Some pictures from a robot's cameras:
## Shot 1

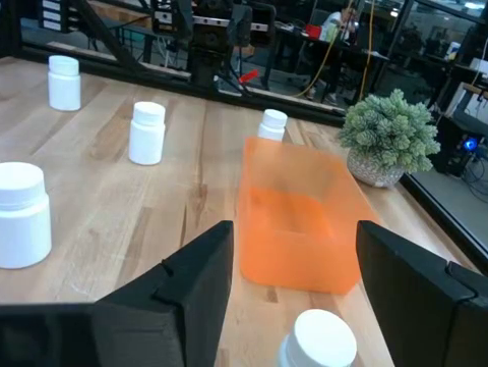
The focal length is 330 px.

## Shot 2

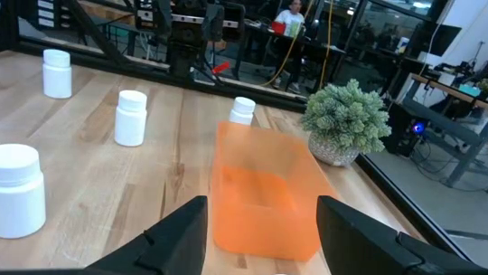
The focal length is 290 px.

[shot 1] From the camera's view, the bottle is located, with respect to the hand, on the left.
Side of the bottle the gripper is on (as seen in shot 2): right
